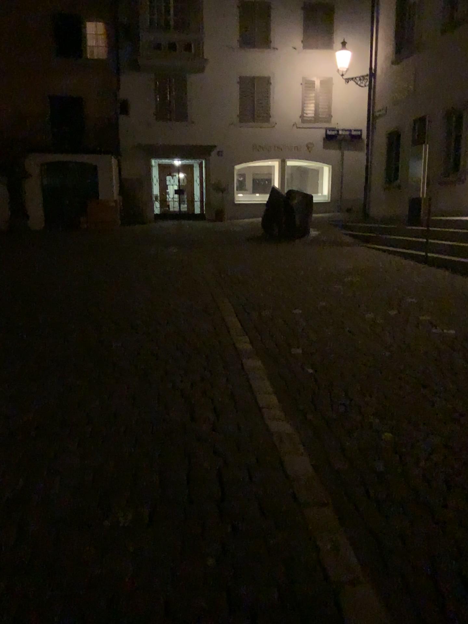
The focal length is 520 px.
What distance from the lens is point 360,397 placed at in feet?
10.7

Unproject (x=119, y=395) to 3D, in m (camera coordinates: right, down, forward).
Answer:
(-0.72, 0.57, 3.27)

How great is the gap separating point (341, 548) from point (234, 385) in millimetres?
1643

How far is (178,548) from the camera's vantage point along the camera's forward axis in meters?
1.93

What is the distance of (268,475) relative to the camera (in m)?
2.41

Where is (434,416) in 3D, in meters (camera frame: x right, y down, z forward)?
(1.16, 0.64, 2.97)

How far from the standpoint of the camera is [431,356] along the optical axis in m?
3.95

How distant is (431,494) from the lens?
2270mm

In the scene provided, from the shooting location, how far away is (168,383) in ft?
11.5

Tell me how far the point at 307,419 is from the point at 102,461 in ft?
3.86

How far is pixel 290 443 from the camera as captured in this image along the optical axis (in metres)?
2.70

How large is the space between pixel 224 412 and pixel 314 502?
3.15 feet

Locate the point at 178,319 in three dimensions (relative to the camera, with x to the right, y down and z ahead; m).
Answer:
(-0.53, 0.14, 4.98)

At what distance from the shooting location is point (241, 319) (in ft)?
16.4

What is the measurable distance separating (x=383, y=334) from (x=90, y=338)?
2508 millimetres

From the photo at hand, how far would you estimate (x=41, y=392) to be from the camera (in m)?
3.26
